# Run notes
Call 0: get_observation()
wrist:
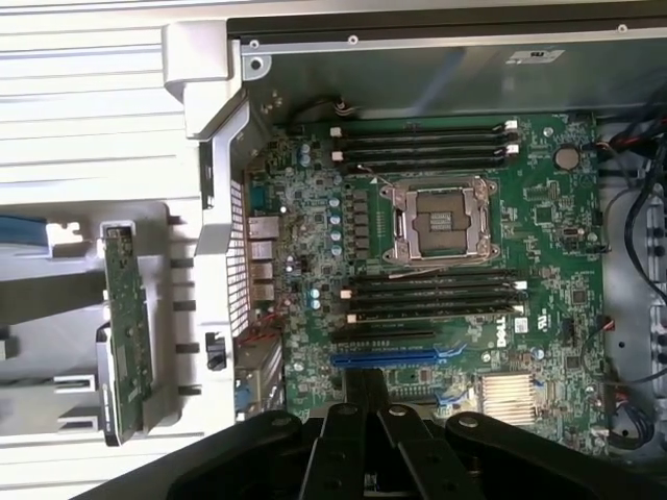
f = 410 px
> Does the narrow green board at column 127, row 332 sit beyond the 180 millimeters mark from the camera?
yes
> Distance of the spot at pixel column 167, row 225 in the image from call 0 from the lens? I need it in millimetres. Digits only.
374
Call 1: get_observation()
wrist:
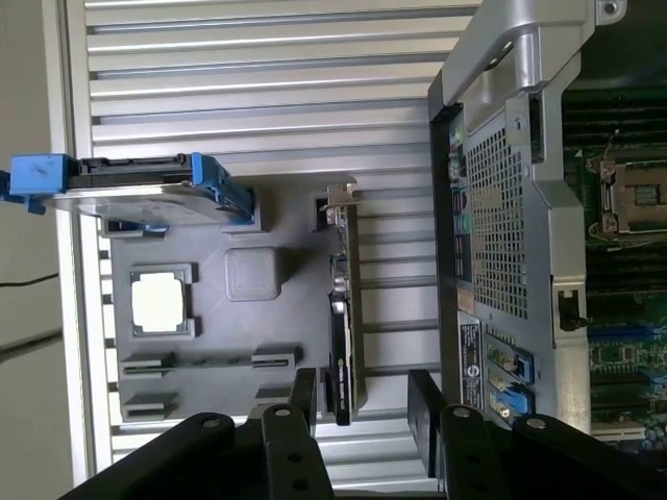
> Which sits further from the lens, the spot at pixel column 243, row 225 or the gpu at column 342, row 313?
spot at pixel column 243, row 225
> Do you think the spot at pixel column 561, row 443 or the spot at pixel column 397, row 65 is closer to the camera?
spot at pixel column 561, row 443
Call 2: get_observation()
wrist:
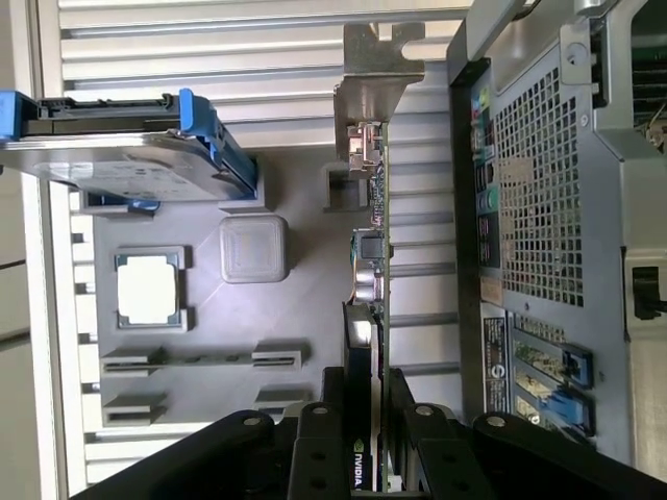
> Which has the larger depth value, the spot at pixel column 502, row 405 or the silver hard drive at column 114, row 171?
spot at pixel column 502, row 405
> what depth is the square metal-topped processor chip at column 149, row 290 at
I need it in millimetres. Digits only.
299
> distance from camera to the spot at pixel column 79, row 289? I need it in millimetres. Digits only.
319
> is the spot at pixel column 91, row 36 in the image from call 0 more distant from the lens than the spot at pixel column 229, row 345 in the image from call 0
yes
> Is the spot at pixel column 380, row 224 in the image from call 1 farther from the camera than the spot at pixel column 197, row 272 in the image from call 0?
yes
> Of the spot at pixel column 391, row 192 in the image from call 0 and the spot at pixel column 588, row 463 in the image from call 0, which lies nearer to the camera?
spot at pixel column 588, row 463 in the image from call 0
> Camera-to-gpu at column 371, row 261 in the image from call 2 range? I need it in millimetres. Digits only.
158
